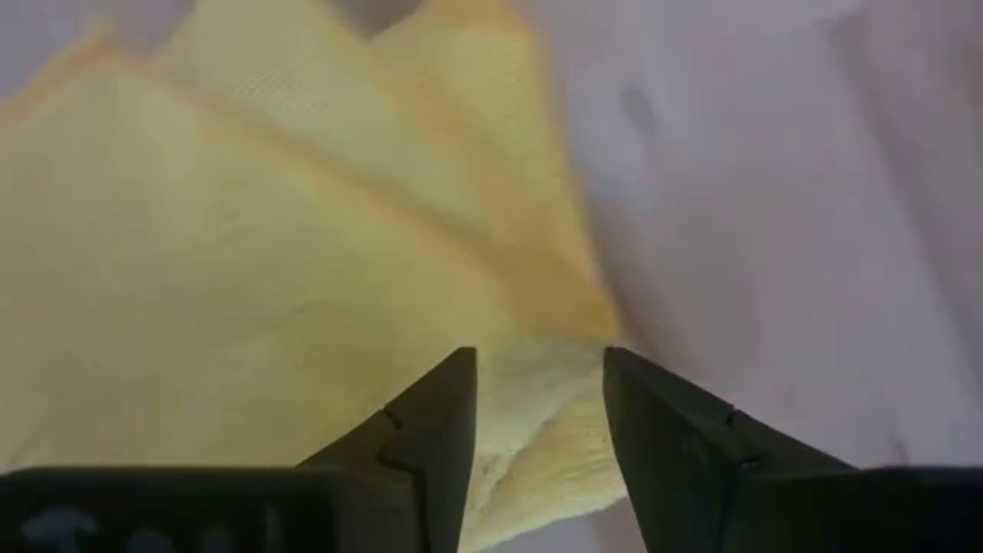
Along the gripper's pointing direction, the yellow towel @ x=538, y=438 lies ahead of the fingertips by 0.013 m.
Aligning the fingers with the yellow towel @ x=538, y=438, as seen in the wrist camera, takes a vertical move of 0.030 m down.
